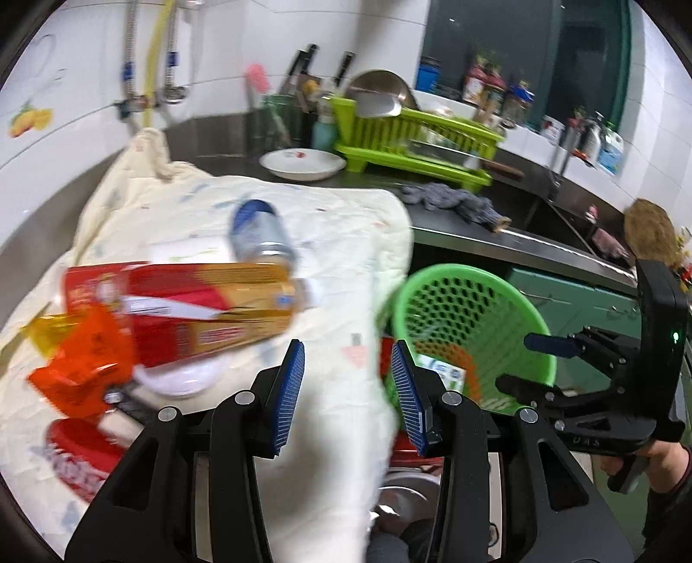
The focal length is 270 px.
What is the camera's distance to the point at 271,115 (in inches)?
24.60

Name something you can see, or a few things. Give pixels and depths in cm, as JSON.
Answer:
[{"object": "white quilted cloth", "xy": [332, 243], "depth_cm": 35.7}, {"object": "green dish rack", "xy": [415, 139], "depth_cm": 53.2}, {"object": "white bowl", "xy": [302, 164], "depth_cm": 58.6}, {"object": "red-and-gold box", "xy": [185, 303], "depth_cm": 15.0}, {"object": "blue-capped bottle", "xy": [262, 234], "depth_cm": 25.0}, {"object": "green perforated basket", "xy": [437, 281], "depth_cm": 42.4}]

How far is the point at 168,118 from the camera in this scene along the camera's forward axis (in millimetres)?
478

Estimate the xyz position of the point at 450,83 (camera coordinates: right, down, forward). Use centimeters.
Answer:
(36.3, -70.0, 71.0)

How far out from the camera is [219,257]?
244 mm

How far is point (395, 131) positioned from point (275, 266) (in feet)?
1.520

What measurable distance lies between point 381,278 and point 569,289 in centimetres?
52.8

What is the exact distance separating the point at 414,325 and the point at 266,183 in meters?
0.391

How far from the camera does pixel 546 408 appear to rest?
0.127 m

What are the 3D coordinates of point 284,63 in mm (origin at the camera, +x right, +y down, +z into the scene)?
(-208, -703, 638)

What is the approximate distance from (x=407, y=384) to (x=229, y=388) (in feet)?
0.551

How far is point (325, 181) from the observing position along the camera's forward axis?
0.537m

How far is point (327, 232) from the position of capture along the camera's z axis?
0.373 meters

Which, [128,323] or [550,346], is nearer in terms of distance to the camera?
[128,323]

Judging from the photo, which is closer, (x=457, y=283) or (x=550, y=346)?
(x=550, y=346)

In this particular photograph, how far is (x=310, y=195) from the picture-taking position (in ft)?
1.492

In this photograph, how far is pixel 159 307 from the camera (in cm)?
13.5
